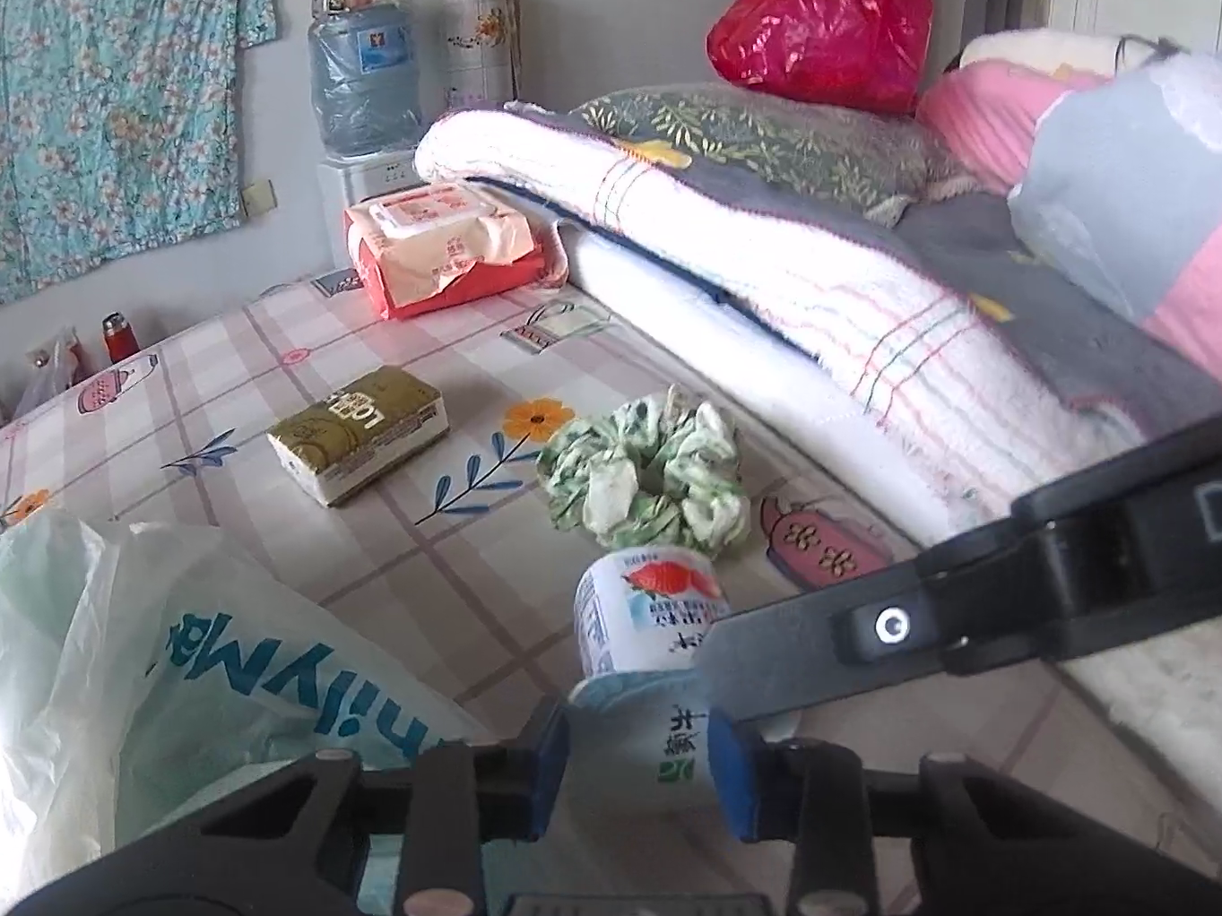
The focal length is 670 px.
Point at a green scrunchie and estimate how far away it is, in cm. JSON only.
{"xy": [645, 474], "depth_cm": 27.0}
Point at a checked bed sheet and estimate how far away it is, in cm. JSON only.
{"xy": [417, 573], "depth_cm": 26.3}
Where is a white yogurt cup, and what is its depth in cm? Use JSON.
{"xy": [645, 613], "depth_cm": 17.2}
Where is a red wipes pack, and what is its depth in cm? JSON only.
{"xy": [444, 246], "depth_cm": 39.7}
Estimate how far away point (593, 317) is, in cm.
40.5
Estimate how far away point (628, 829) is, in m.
0.191
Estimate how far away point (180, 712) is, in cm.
11.9
